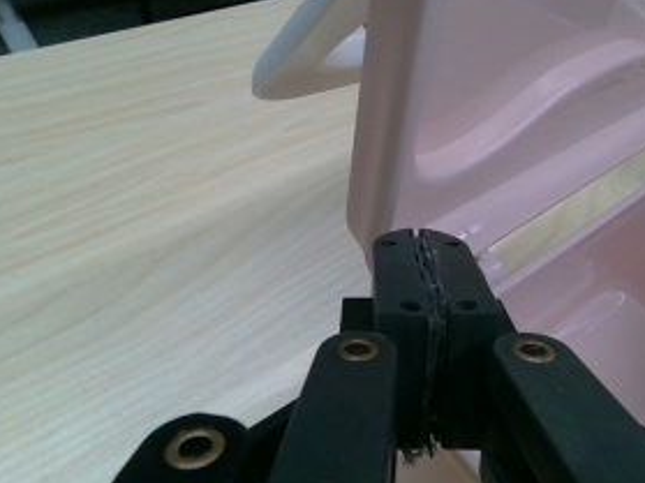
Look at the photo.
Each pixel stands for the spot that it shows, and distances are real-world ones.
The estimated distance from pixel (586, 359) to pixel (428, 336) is 0.234 meters.
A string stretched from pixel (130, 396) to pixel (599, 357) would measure 0.247 meters.
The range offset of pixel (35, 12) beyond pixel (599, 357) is 1.252 meters.
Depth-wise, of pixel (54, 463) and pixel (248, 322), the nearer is pixel (54, 463).
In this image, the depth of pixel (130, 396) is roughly 0.241 meters.
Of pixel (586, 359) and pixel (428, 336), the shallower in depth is pixel (428, 336).
